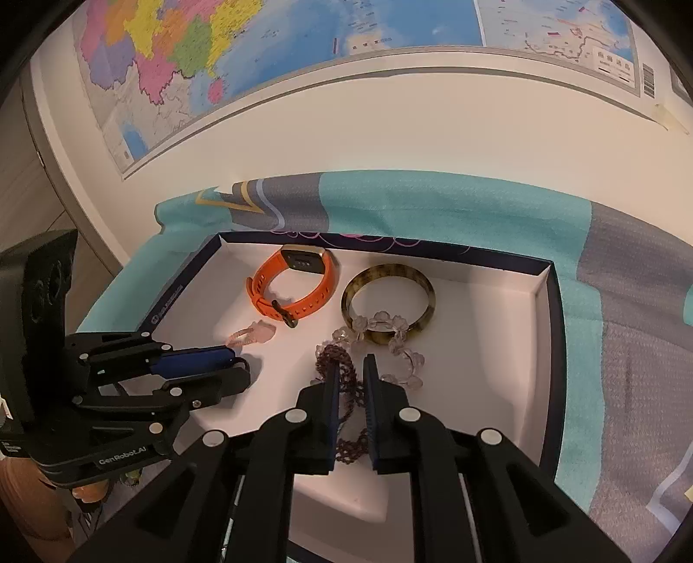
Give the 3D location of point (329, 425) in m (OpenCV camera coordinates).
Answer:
(-0.006, 0.040, 0.077)

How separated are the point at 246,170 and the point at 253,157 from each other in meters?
0.03

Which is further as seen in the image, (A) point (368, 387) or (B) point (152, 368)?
(B) point (152, 368)

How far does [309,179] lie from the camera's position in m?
0.25

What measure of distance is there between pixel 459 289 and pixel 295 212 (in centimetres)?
20.6

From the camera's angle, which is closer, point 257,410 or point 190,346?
point 257,410

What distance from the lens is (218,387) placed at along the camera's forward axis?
135 mm

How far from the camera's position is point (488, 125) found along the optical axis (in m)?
0.15

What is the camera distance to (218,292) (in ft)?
0.76

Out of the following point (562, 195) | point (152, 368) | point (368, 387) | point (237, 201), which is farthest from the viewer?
point (237, 201)

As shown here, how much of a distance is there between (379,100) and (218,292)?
224 mm

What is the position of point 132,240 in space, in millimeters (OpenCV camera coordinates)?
(-853, -234, 776)

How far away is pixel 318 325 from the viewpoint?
0.586 ft

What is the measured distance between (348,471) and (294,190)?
259mm

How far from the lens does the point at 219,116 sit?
0.24m

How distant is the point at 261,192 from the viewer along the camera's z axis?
11.23 inches

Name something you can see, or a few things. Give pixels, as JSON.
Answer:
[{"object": "dark purple bead bracelet", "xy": [323, 360]}]

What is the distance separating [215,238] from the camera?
24.9cm
